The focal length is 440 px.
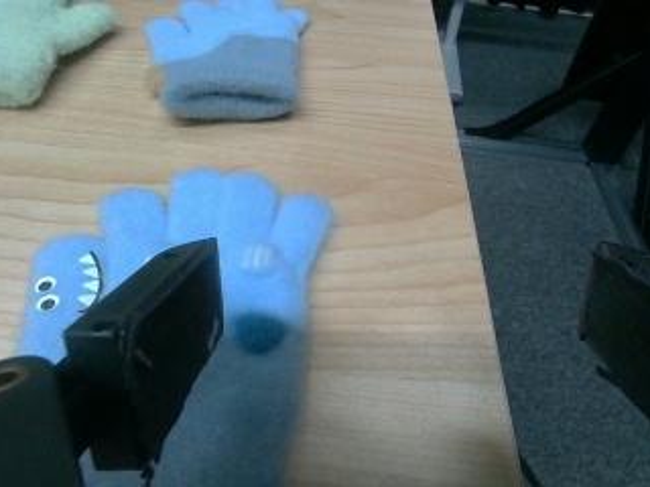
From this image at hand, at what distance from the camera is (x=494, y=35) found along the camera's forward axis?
1.738m

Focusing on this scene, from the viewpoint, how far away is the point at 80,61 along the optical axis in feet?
0.752

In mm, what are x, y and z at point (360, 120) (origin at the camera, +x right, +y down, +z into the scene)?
(17, -58, 207)

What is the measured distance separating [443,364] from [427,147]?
4.15 inches

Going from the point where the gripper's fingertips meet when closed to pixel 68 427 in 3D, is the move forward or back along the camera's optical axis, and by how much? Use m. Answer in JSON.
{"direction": "back", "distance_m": 0.060}

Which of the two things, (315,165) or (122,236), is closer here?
(122,236)

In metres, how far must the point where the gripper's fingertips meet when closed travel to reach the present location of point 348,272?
0.036

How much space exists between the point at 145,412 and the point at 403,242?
108 mm

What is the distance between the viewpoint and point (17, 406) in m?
0.055

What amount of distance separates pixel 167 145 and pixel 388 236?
0.101 metres

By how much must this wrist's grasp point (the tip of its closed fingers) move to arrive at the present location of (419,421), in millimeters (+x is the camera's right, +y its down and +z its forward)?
(8, 41, 4)

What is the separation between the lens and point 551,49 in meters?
1.689

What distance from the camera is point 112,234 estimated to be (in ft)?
0.472

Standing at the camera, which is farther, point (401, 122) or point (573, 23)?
point (573, 23)

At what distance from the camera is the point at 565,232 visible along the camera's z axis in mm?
1020

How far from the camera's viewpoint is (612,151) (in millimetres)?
1155

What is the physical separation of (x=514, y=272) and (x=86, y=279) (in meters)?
0.938

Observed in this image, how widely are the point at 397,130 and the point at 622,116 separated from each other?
1.179 metres

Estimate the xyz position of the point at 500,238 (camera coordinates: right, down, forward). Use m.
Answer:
(0.409, -0.012, 0.998)

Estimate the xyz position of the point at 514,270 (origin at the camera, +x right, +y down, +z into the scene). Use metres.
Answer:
(0.415, 0.060, 0.937)

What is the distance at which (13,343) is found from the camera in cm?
12.7

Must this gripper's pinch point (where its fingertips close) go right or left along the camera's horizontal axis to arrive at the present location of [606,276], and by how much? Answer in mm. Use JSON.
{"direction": "right", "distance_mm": 35}

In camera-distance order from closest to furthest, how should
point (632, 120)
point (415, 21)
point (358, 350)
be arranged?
point (358, 350) → point (415, 21) → point (632, 120)

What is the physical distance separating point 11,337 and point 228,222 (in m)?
0.067

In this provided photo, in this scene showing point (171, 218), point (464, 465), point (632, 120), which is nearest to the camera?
point (464, 465)

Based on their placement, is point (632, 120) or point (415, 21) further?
point (632, 120)

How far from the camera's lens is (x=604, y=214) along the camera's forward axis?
106.7cm
